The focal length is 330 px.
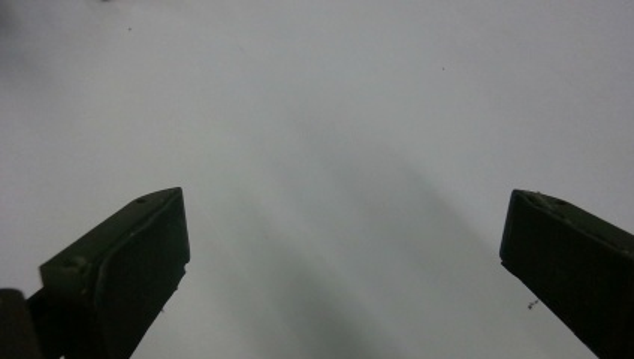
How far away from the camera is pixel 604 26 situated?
246 mm

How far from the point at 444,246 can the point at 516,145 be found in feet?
0.269

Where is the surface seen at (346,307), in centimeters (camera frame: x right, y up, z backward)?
(1.4, -6.0, -15.2)

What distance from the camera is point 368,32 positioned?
231 mm

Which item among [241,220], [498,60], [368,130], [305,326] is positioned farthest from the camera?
[498,60]

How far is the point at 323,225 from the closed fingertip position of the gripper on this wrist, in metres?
0.059

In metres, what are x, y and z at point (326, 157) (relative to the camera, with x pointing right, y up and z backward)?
(0.006, 0.012, -0.185)

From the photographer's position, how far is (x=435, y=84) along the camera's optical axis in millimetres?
212

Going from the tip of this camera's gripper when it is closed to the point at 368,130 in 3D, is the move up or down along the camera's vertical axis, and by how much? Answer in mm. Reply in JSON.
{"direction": "up", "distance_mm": 35}

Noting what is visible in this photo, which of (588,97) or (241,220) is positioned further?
(588,97)

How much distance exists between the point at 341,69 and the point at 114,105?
5.62 inches

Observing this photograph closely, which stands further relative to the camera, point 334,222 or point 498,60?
point 498,60

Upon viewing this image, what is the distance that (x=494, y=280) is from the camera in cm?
16.0

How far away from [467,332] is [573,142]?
0.449 ft

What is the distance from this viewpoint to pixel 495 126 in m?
0.200

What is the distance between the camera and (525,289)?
15.8 centimetres

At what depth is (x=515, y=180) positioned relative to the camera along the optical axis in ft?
0.604

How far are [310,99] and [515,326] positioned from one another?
0.162 m

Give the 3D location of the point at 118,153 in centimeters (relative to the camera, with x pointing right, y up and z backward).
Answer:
(-11.1, 1.4, -18.1)

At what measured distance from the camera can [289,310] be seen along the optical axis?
150mm

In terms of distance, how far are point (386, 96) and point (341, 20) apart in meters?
0.074

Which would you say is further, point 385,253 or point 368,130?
point 368,130

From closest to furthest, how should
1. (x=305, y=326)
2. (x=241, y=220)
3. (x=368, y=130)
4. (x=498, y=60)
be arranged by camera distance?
(x=305, y=326) → (x=241, y=220) → (x=368, y=130) → (x=498, y=60)

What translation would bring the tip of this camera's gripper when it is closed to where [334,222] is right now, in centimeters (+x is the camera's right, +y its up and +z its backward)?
(0.0, -1.6, -5.7)

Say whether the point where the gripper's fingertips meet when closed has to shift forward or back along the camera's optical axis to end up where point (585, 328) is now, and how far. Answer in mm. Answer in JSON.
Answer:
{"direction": "back", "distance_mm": 44}

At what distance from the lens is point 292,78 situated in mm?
209

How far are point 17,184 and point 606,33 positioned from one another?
39.7 cm
